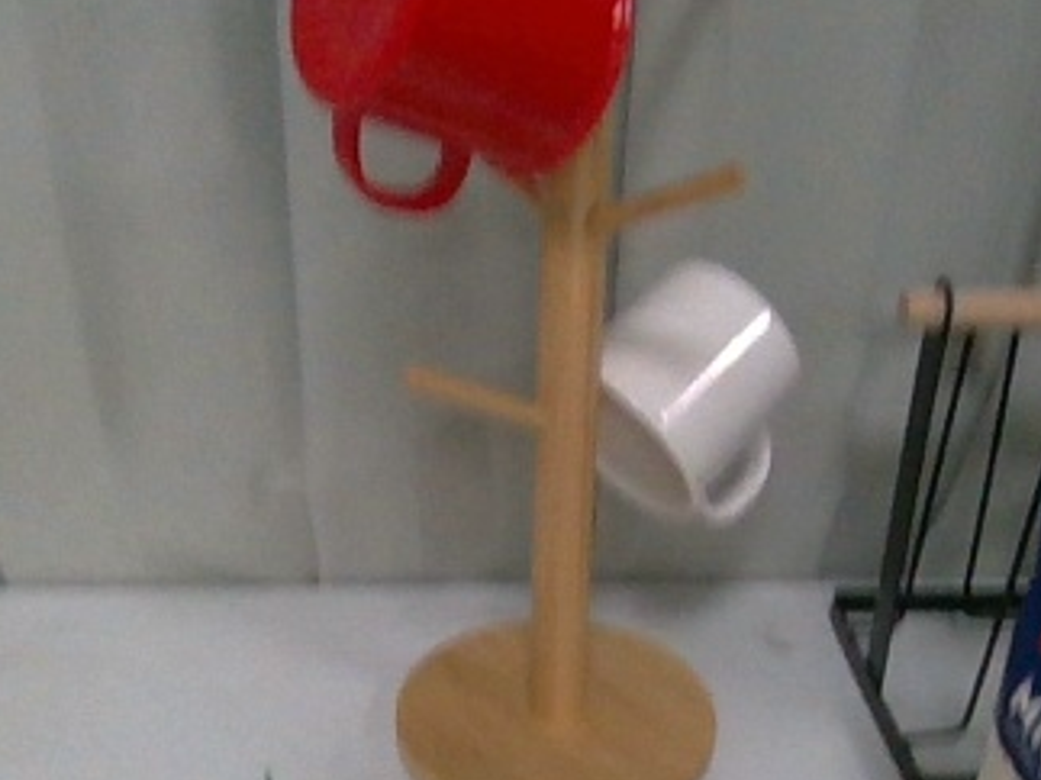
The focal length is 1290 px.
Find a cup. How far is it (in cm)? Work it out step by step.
Location: (694, 365)
Edge pixels: (656, 513), (727, 268)
Size in the image = sqrt((727 - 656)^2 + (513 - 268)^2) = 255 px
Actual size: about 9.2 cm
Depth = focal length * actual size / size in the image = 1290 * 9.2 / 255 = 46.5 cm
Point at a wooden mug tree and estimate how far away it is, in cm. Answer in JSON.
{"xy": [552, 720], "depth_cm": 49.3}
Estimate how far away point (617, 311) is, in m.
0.50
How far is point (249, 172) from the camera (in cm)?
47.0
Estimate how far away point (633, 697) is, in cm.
51.3
